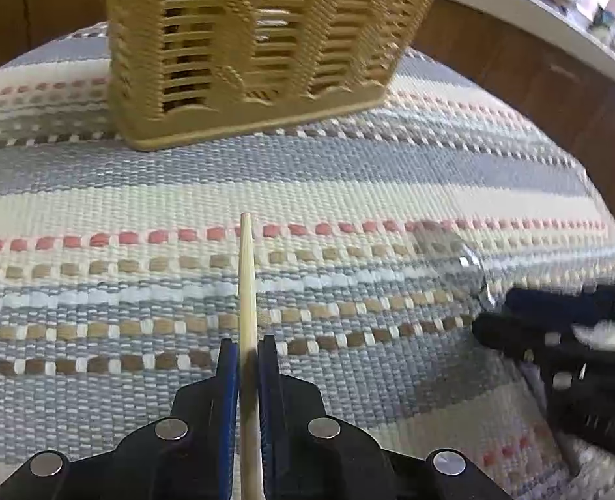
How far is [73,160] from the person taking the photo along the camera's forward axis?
0.18 m

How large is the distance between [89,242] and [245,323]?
8.1 cm

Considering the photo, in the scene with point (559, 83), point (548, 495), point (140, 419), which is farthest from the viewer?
point (559, 83)

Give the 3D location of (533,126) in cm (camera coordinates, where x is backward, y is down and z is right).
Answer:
(-34.5, -12.2, 23.2)

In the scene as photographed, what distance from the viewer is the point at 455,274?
8.03 inches

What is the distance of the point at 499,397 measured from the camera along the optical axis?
0.17 metres

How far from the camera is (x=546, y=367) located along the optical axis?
0.13m

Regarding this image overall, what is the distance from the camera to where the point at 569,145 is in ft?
2.68

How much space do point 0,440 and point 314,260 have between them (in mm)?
153

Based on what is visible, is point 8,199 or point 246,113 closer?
point 8,199

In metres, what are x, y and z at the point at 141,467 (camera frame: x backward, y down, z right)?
(-0.060, 0.039, -0.029)

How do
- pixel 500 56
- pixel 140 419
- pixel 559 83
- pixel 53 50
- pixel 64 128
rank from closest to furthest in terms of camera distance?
pixel 140 419, pixel 64 128, pixel 53 50, pixel 500 56, pixel 559 83

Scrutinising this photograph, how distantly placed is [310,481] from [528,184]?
29.3 cm

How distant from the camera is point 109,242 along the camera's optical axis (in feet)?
0.52

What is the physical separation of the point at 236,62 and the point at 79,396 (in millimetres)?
162

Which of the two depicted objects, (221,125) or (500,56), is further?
(500,56)

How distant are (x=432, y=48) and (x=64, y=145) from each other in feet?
1.50

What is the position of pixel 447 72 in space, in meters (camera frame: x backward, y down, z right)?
(-0.348, -0.171, 0.141)

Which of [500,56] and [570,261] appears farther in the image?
[500,56]

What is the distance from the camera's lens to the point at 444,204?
233 millimetres

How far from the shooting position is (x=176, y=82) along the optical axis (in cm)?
17.0

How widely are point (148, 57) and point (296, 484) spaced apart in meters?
0.17

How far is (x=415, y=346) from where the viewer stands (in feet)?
0.57
